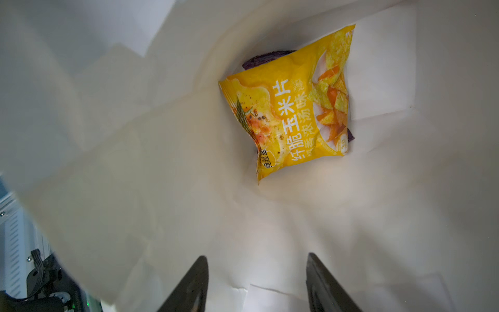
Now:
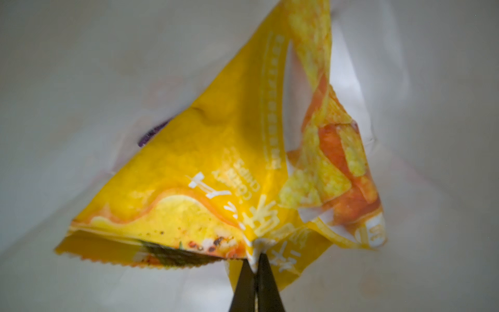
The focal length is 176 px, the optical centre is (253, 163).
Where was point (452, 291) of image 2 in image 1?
out of view
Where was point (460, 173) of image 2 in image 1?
out of view
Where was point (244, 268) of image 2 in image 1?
on the gripper
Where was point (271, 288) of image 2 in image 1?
on the gripper
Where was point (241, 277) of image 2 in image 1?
on the gripper
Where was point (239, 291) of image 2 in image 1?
on the gripper
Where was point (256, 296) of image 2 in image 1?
on the gripper
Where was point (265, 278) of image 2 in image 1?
on the gripper
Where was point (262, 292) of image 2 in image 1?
on the gripper
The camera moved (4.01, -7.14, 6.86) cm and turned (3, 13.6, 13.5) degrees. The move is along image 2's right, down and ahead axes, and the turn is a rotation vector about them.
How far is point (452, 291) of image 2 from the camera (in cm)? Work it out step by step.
Same point in image 1: out of view, so can't triangulate
Depth by eye ≈ 17.5 cm
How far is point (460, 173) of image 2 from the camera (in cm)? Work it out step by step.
Same point in image 1: out of view, so can't triangulate
Depth by eye ≈ 22.3 cm
